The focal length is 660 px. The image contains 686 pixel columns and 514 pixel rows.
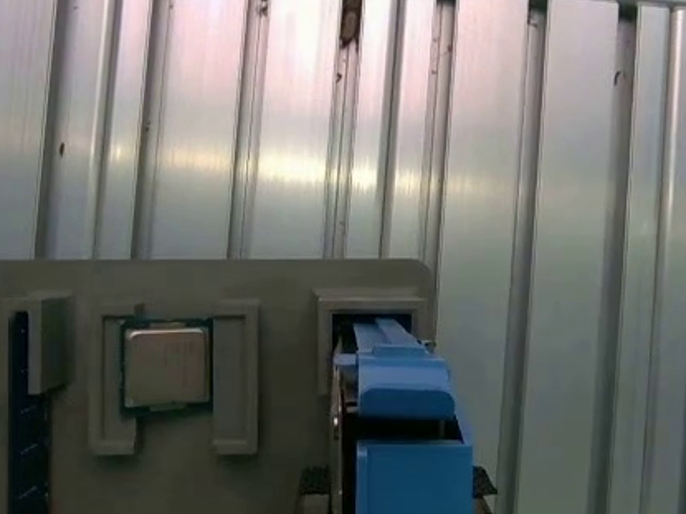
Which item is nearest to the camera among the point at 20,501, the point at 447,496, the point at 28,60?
the point at 447,496

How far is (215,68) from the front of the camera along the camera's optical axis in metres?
0.276

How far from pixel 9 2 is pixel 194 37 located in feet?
0.261

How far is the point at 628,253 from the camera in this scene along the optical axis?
0.919ft

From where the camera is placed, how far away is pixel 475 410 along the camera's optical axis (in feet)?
0.904

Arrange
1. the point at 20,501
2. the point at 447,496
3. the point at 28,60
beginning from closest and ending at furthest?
1. the point at 447,496
2. the point at 20,501
3. the point at 28,60

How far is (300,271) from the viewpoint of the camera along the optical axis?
0.875 feet

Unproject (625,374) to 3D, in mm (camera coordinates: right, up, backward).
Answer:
(121, -50, -279)

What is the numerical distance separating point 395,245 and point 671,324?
12.4 cm

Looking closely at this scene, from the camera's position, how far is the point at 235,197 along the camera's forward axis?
27.7cm

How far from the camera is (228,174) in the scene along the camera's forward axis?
0.275m

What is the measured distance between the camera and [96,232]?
27.3 cm

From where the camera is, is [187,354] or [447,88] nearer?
[187,354]

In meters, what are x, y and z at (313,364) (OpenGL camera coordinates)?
(-0.012, -0.043, -0.265)

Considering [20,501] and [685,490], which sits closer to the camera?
[20,501]

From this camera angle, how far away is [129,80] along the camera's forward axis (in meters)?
0.275

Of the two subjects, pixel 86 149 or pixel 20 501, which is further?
pixel 86 149

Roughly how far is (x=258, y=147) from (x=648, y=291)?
7.00 inches

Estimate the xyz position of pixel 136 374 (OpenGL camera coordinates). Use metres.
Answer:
(-0.079, -0.045, -0.252)

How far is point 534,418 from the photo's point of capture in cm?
27.8

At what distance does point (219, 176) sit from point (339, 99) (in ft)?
0.199

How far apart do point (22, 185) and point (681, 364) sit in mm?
290

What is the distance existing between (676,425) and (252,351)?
183 mm
